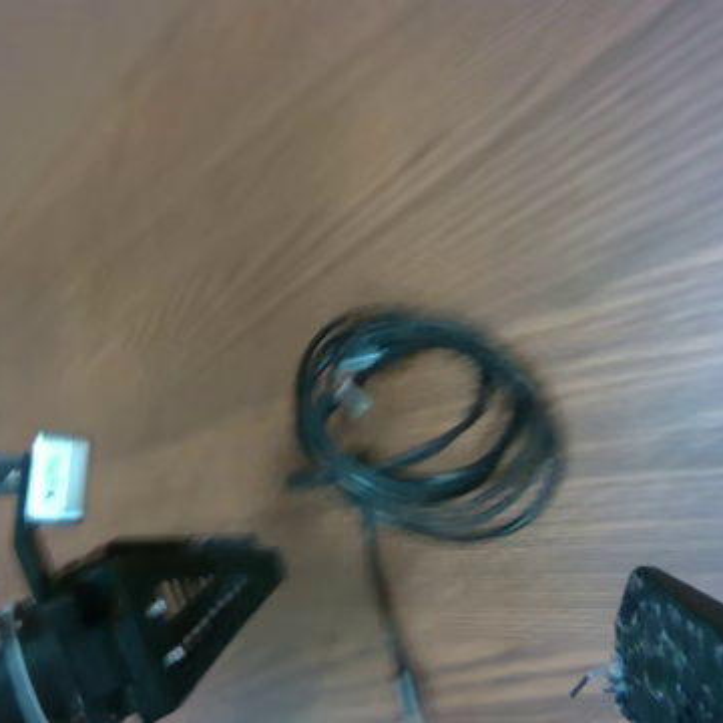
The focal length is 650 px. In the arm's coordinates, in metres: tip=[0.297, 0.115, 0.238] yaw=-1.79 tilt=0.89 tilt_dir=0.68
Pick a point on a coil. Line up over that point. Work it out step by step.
Coil: at (428, 426)
Where the gripper would land: (720, 477)
Error right in the image ≈ -0.147 m
Error up in the image ≈ 0.019 m
Image right, in the arm's axes = (cos(yaw), sin(yaw)) = (cos(-1.79), sin(-1.79)) = (-0.217, -0.976)
Image up, in the arm's axes = (-sin(yaw), cos(yaw)) = (0.976, -0.217)
Move = error right × image right + error up × image up = -0.147 × (-0.217, -0.976) + 0.019 × (0.976, -0.217) = (0.050, 0.139) m
Goal = tip + move = (0.297, 0.115) + (0.050, 0.139) = (0.347, 0.254) m
Distance to move = √(0.050² + 0.139²) = 0.148 m
Lined up to begin with (within 0.02 m)? 0.148 ≥ 0.02, so no
